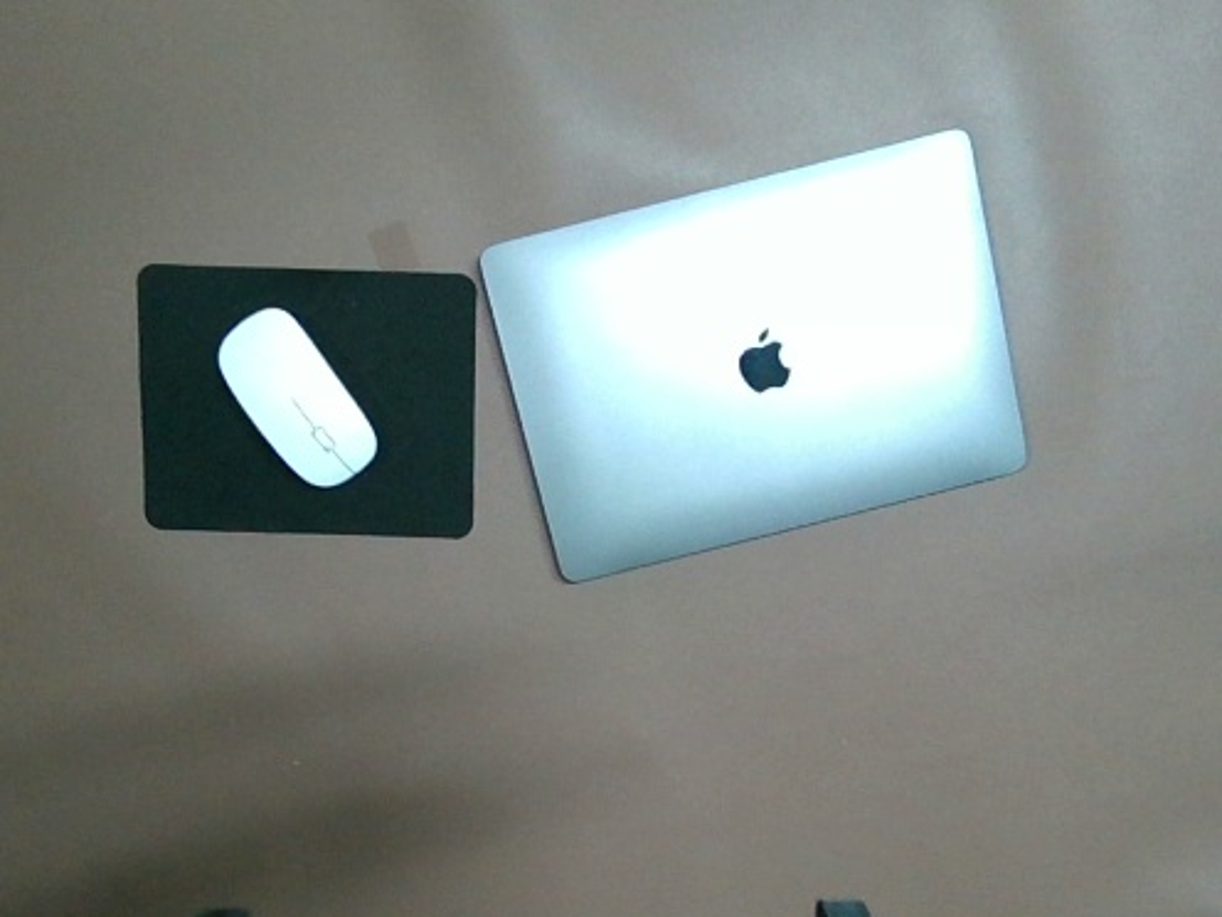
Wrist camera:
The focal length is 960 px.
### Tell me which is smaller in real life, the laptop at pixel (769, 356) or the white mouse.
white mouse

### In the frame, is the laptop to the right or to the left of the white mouse?
right

